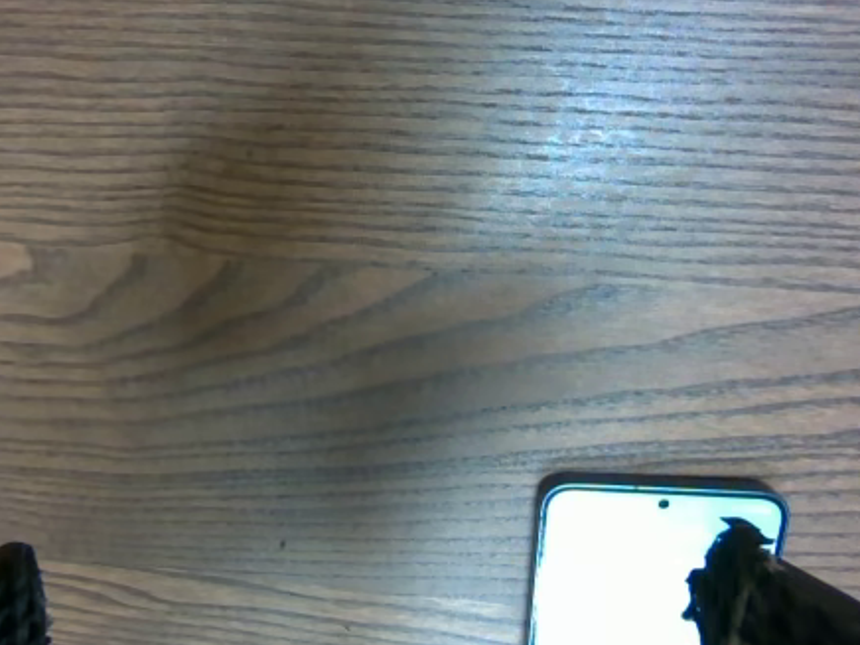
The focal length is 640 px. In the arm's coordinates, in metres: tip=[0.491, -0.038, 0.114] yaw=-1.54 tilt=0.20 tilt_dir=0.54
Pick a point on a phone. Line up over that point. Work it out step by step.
Phone: pixel (632, 527)
Going straight down, the gripper lands at: (389, 357)
Gap right in the image: about 0.083 m
Gap up in the image: about -0.054 m
Image right, in the arm's axes = (cos(yaw), sin(yaw)) = (cos(-1.54), sin(-1.54)) = (0.031, -1.000)
Image up, in the arm's axes = (-sin(yaw), cos(yaw)) = (1.000, 0.031)
Move = gap right * image right + gap up * image up = 0.083 * (0.031, -1.000) + (-0.054) * (1.000, 0.031) = (-0.051, -0.085) m
New position = tip + move = (0.491, -0.038) + (-0.051, -0.085) = (0.440, -0.123) m
Distance to move = sqrt((-0.051)^2 + (-0.085)^2) = 0.099 m
Lined up already (within 0.02 m)? 0.099 >= 0.02, so no
